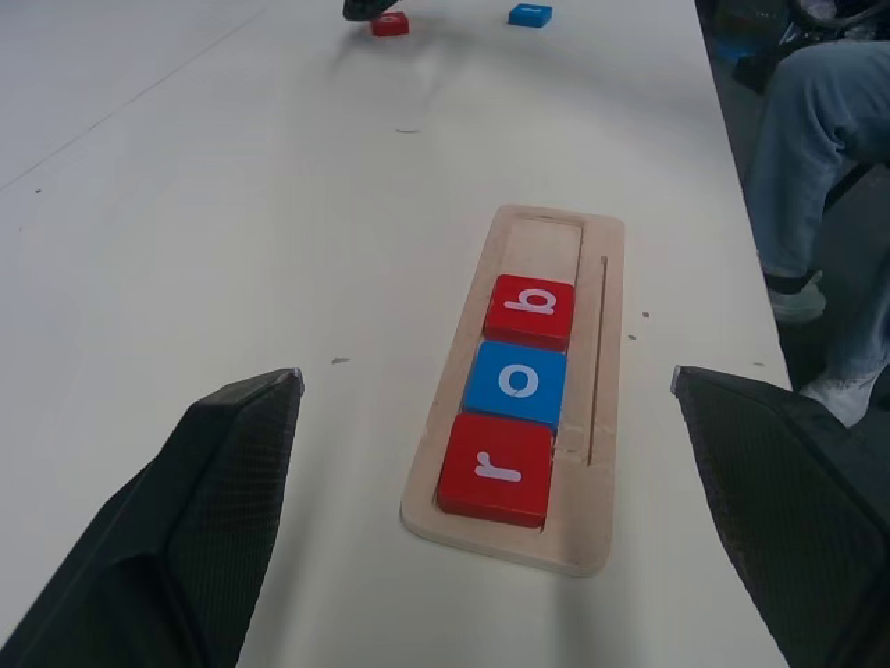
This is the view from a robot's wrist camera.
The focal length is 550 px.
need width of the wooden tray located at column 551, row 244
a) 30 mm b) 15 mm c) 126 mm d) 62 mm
d)
